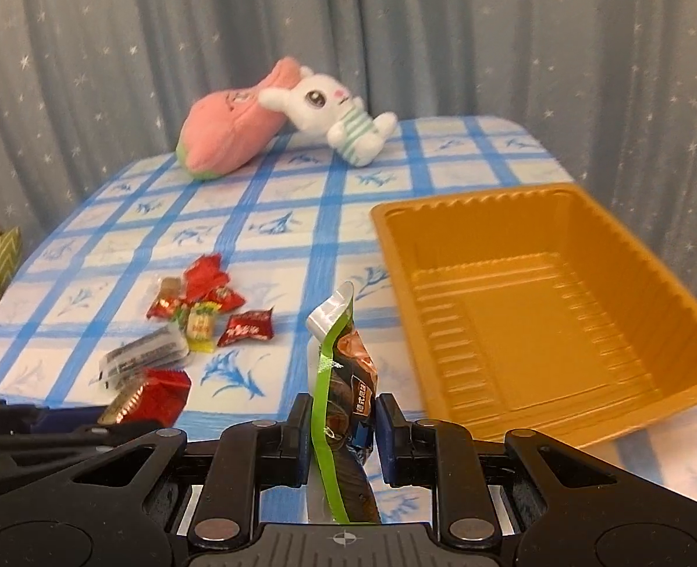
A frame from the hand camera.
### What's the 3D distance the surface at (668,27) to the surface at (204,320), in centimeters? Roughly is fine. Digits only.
107

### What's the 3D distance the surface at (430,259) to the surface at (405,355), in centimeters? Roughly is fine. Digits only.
11

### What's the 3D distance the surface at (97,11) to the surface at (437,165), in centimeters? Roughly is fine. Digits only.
76

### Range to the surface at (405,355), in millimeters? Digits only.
326

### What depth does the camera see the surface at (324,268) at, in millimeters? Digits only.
428

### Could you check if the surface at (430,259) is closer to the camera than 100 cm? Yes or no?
Yes

